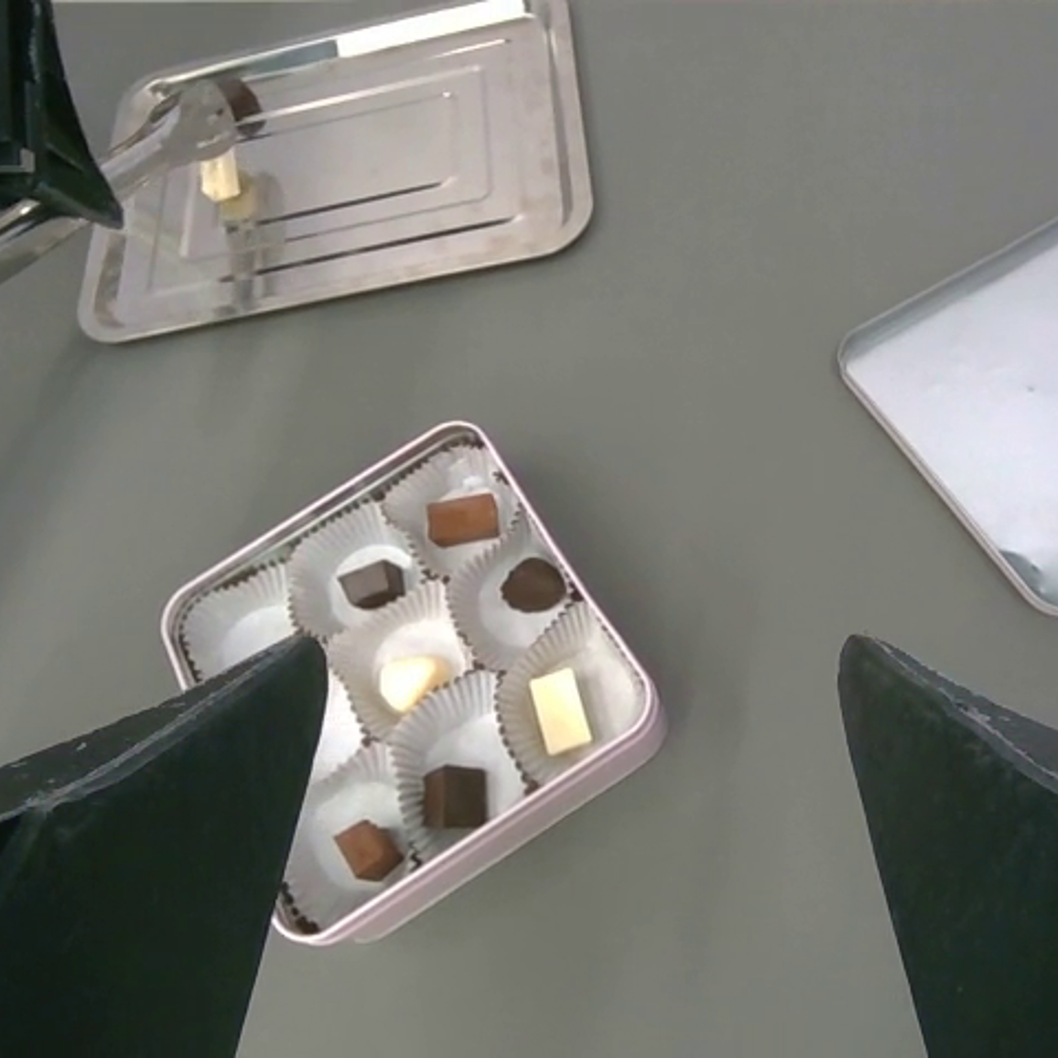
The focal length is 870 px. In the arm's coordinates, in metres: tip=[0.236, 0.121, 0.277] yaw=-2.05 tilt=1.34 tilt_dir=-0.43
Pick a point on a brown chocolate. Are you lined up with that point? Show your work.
Brown chocolate: at (466, 519)
Going straight down, the gripper lands at: (690, 846)
Offset right in the image: about -0.106 m
Offset up in the image: about 0.157 m
Image right, in the arm's axes = (cos(yaw), sin(yaw)) = (cos(-2.05), sin(-2.05)) = (-0.461, -0.887)
Image up, in the arm's axes = (-sin(yaw), cos(yaw)) = (0.887, -0.461)
Move = offset right * image right + offset up * image up = -0.106 * (-0.461, -0.887) + 0.157 * (0.887, -0.461) = (0.188, 0.022) m
New position = tip + move = (0.236, 0.121) + (0.188, 0.022) = (0.424, 0.143) m
Distance to move = sqrt(0.188^2 + 0.022^2) = 0.189 m
Lined up (within 0.02 m)? 0.189 >= 0.02, so no
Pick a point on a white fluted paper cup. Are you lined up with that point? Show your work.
White fluted paper cup: at (574, 644)
Going straight down, the gripper lands at: (690, 846)
Offset right in the image: about -0.049 m
Offset up in the image: about 0.088 m
Image right, in the arm's axes = (cos(yaw), sin(yaw)) = (cos(-2.05), sin(-2.05)) = (-0.461, -0.887)
Image up, in the arm's axes = (-sin(yaw), cos(yaw)) = (0.887, -0.461)
Move = offset right * image right + offset up * image up = -0.049 * (-0.461, -0.887) + 0.088 * (0.887, -0.461) = (0.101, 0.003) m
New position = tip + move = (0.236, 0.121) + (0.101, 0.003) = (0.337, 0.124) m
Distance to move = sqrt(0.101^2 + 0.003^2) = 0.101 m
Lined up (within 0.02 m)? 0.101 >= 0.02, so no
